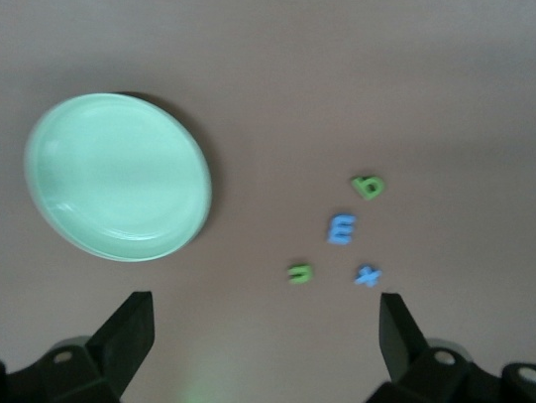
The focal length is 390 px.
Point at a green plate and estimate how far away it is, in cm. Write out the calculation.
Pixel: (119, 177)
Edge pixels: (26, 177), (209, 177)
Span in pixels = 209 - 26 = 183 px
True span ≈ 21.8 cm
Distance = focal length × true span / span in pixels = 390 × 21.8 / 183 = 46.5 cm
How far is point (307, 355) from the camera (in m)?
0.538
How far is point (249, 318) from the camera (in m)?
0.516
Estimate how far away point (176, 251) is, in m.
0.481
